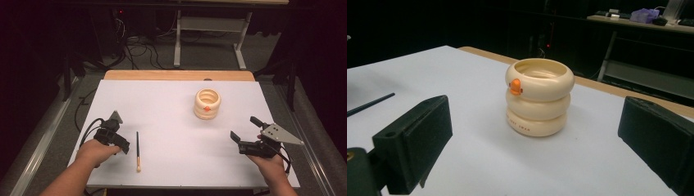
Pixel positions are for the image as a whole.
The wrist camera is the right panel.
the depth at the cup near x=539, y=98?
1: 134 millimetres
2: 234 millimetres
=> 2: 234 millimetres
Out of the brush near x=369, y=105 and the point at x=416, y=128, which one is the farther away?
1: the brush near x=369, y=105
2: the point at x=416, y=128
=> 1: the brush near x=369, y=105
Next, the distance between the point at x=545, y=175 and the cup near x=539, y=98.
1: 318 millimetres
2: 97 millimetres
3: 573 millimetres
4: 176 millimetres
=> 2: 97 millimetres
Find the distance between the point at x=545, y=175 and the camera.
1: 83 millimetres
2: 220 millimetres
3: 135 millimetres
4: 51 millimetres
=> 2: 220 millimetres
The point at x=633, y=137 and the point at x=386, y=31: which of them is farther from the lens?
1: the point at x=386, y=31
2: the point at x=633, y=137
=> 1: the point at x=386, y=31
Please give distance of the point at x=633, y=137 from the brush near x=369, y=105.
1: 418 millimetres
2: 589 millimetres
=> 1: 418 millimetres
